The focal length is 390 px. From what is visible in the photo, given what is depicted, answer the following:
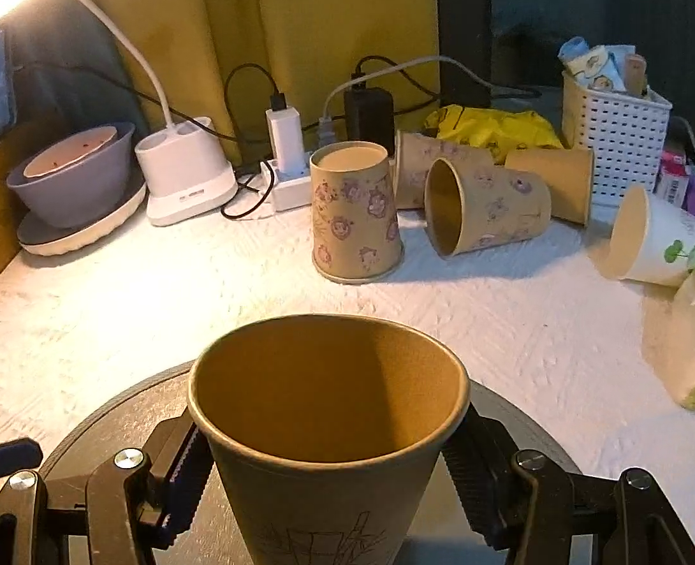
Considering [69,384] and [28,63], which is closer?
[69,384]

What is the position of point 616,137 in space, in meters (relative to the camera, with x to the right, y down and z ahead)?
(0.248, -0.131, 0.280)

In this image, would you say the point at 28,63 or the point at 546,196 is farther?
the point at 28,63

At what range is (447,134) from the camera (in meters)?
0.348

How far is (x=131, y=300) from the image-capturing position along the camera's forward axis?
283 millimetres

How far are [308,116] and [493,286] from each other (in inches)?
10.02

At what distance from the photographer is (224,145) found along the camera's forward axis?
15.75 inches

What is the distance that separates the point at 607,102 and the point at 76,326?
490 mm

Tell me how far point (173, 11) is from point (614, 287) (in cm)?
45.2

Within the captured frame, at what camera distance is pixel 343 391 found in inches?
5.04

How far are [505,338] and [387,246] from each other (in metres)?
0.103

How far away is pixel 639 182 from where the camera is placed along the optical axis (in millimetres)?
298

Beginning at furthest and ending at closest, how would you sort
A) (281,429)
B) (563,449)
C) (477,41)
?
(477,41) → (563,449) → (281,429)

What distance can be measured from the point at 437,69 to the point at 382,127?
0.337ft

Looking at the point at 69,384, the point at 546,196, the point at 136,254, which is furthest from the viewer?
the point at 136,254

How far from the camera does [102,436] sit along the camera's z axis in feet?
0.612

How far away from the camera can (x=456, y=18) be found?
344mm

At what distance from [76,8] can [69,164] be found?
19.2 centimetres

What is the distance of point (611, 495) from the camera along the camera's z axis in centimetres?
6.5

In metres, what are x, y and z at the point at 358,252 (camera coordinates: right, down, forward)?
(0.007, -0.020, 0.267)

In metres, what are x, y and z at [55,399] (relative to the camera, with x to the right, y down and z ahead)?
(-0.199, 0.082, 0.207)

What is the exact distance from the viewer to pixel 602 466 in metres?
0.152
